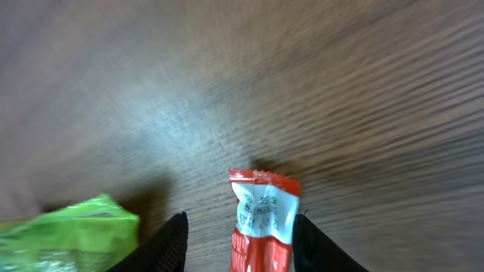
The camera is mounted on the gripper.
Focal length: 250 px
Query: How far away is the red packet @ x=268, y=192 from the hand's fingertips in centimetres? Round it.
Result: 2 centimetres
